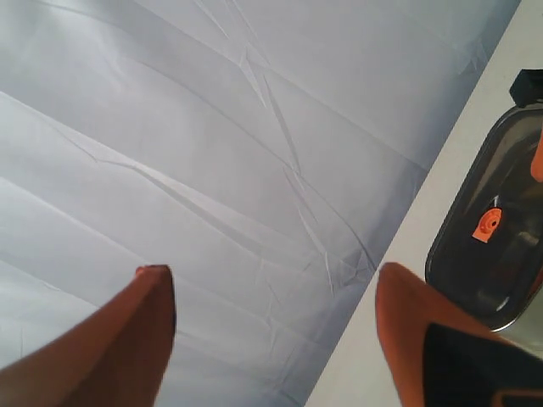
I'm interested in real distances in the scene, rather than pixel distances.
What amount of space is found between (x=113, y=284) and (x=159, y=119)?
0.962 ft

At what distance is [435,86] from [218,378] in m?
0.706

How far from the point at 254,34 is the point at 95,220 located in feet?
1.413

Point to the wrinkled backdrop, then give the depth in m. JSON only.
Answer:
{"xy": [212, 127], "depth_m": 0.746}

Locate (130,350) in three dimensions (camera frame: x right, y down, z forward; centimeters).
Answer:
(-2.9, 3.4, 8.7)

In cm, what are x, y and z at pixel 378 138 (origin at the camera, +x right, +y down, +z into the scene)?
(21.5, -9.0, 82.9)

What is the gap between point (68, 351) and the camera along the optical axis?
0.245ft

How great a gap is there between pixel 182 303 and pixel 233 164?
0.265 meters

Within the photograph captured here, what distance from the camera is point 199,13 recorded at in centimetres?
73.2

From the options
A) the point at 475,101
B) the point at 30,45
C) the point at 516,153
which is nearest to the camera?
the point at 516,153

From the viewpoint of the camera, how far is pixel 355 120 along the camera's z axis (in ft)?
2.687

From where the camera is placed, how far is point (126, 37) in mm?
696

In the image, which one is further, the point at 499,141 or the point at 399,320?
the point at 499,141

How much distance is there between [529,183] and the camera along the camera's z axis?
42.0 cm

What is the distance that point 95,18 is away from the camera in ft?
2.237

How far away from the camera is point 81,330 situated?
0.272ft

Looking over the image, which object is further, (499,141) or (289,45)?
(289,45)

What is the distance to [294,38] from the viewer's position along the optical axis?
79.1cm
